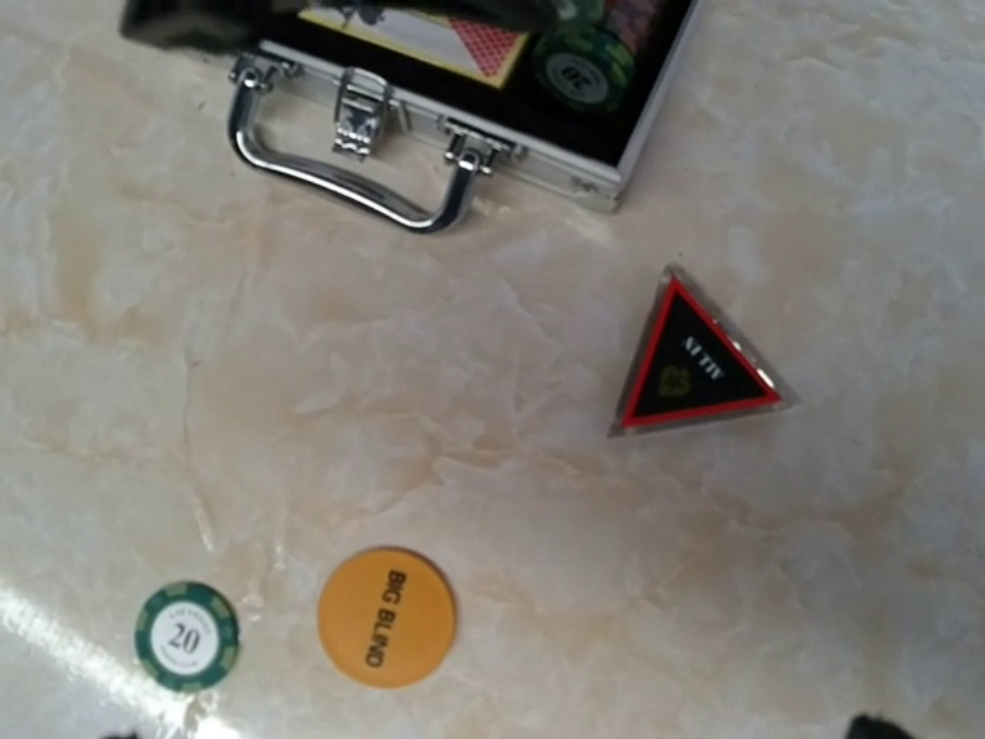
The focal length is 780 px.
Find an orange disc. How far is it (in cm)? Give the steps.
Pixel: (388, 604)
Edge pixels: (387, 548), (387, 687)
Size in the image = 687 - 548 = 139 px
True size: about 4.9 cm
Depth = focal length * true size / size in the image = 780 * 4.9 / 139 = 27.5 cm
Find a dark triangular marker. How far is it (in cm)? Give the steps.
Pixel: (696, 370)
Edge pixels: (637, 349), (787, 399)
Size in the image = sqrt((787 - 637)^2 + (399 - 349)^2) = 158 px
True size: about 6.1 cm
Depth = focal length * true size / size in the image = 780 * 6.1 / 158 = 30.1 cm
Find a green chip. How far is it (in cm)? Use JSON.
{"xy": [186, 638], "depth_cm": 26.8}
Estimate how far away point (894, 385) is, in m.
0.288
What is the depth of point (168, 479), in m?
0.283
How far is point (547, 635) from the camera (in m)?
0.269
